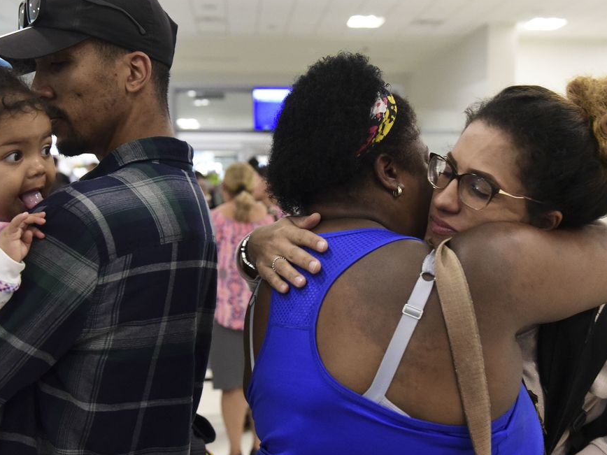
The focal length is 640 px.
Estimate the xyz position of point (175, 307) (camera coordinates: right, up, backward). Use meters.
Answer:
(-0.22, -0.14, -1.09)

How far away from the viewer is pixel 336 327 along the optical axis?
921 mm

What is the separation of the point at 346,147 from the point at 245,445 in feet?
11.8

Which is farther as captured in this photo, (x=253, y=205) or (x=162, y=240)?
(x=253, y=205)

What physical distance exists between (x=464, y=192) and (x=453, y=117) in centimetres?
1260

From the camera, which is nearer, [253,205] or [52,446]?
[52,446]

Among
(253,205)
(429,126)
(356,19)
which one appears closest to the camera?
(253,205)

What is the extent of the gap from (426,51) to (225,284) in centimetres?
1106

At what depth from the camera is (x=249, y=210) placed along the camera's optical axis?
13.2 ft

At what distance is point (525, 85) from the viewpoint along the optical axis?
44.3 inches

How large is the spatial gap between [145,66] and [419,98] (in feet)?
49.7

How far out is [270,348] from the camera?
1.00 meters

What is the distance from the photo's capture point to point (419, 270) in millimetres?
898

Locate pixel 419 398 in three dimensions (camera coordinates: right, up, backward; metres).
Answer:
(0.16, -0.24, -0.89)

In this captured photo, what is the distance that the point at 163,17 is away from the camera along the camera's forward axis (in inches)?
49.9

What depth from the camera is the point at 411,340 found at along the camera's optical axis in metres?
0.87

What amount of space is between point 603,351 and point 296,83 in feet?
2.31

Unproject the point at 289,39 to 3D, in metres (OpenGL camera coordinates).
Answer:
(-0.27, 3.71, -12.64)

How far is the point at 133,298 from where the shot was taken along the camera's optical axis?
3.36 feet

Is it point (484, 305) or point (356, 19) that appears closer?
point (484, 305)

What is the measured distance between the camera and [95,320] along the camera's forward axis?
39.2 inches

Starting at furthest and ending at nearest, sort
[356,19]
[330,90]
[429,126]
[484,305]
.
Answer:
[429,126]
[356,19]
[330,90]
[484,305]

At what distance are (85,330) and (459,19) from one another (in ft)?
36.4
